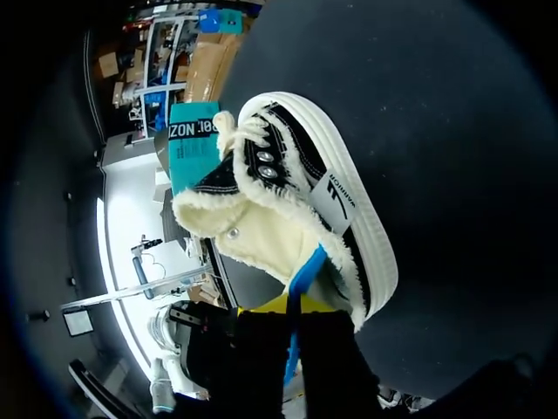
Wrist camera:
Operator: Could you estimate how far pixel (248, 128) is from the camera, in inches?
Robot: 5.1 in.
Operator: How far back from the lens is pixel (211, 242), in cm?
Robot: 123.8 cm.
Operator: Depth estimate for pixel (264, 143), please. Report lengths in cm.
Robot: 12.0 cm.
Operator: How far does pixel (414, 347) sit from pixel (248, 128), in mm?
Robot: 246 mm.
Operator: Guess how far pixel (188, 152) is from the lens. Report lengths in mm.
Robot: 356 mm.
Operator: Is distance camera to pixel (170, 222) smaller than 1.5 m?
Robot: No.
